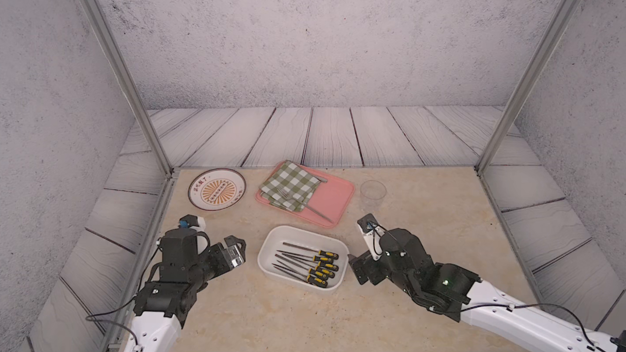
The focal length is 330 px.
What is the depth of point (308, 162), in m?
1.26
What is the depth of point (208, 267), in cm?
67.3
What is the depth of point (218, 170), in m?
1.21
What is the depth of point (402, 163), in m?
1.27
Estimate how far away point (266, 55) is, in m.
0.95
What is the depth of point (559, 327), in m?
0.46
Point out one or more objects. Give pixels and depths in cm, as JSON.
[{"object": "round patterned plate", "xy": [212, 189], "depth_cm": 117.4}, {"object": "clear plastic cup", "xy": [371, 192], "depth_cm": 111.8}, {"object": "pink plastic tray", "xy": [329, 202], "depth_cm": 113.6}, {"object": "green checkered cloth", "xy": [290, 186], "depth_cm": 115.7}]
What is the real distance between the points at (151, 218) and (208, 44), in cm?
61.1
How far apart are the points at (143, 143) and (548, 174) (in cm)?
125.5
